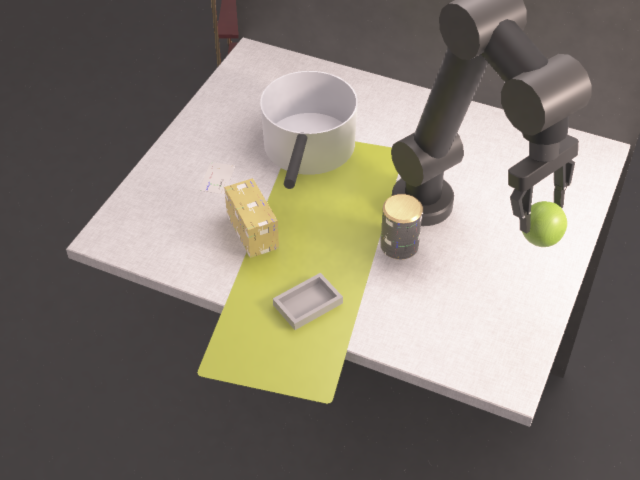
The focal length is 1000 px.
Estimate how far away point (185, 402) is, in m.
2.716
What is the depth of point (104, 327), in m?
2.889
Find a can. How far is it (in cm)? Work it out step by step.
Pixel: (401, 226)
Edges: (397, 258), (404, 195)
Size in pixels = sqrt((404 - 397)^2 + (258 - 195)^2) = 63 px
Physical size ≈ 12.2 cm
Depth = focal length * physical size / size in pixels = 1000 * 12.2 / 63 = 193.7 cm
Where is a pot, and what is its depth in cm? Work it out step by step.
Pixel: (308, 113)
Edges: (288, 74), (331, 169)
Size in pixels = sqrt((331 - 288)^2 + (169 - 74)^2) = 104 px
Physical size ≈ 23.0 cm
Depth = focal length * physical size / size in pixels = 1000 * 23.0 / 104 = 221.2 cm
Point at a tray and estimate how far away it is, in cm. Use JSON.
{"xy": [307, 301], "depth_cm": 184.1}
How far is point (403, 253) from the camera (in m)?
1.896
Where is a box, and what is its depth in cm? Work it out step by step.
Pixel: (251, 217)
Edges: (234, 184), (269, 250)
Size in pixels = sqrt((269 - 234)^2 + (250 - 184)^2) = 75 px
Physical size ≈ 14.6 cm
Depth = focal length * physical size / size in pixels = 1000 * 14.6 / 75 = 194.7 cm
